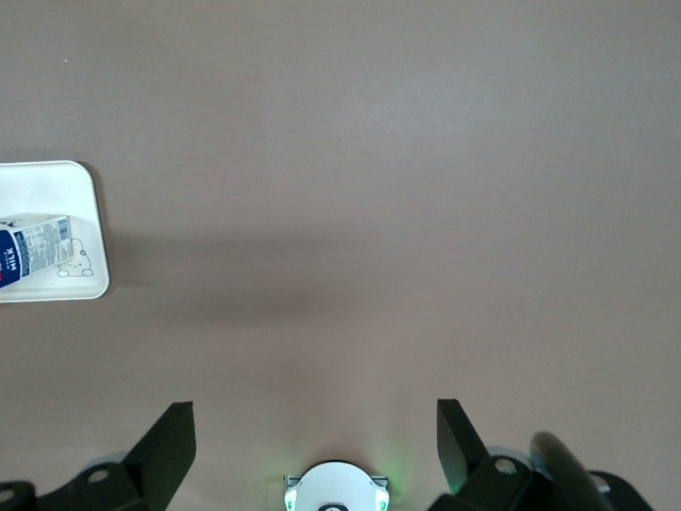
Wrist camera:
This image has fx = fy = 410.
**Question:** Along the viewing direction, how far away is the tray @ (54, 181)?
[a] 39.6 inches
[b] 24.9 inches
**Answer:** b

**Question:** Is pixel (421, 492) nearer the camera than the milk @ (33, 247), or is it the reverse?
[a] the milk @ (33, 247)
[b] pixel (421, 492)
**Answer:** a

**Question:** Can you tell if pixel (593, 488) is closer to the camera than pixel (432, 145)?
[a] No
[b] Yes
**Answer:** b

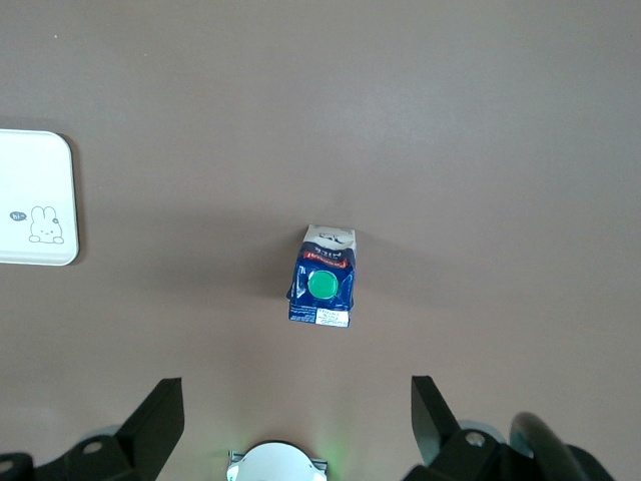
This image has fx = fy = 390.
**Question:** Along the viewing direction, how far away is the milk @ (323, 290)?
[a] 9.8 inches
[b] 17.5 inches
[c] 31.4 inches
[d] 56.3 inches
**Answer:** b

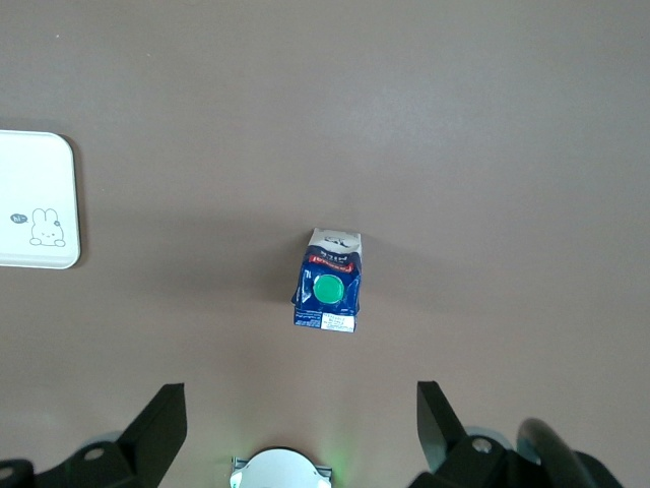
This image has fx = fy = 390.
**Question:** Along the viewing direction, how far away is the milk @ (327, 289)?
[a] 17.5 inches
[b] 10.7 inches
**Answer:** a

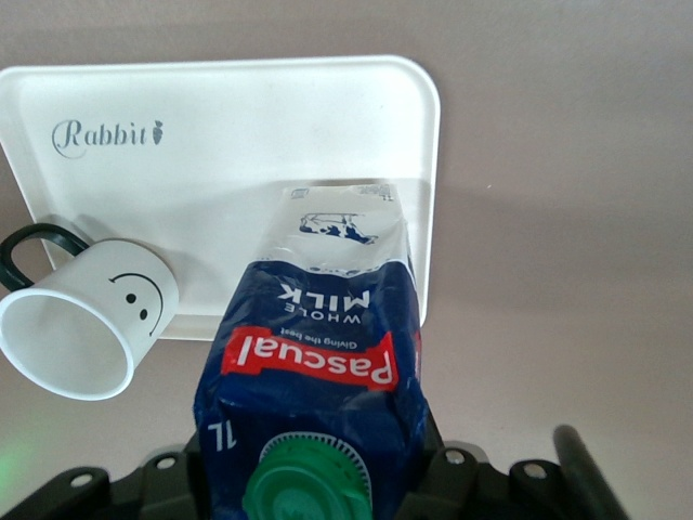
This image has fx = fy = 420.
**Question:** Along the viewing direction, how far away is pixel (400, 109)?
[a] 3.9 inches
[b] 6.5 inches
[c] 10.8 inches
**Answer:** c

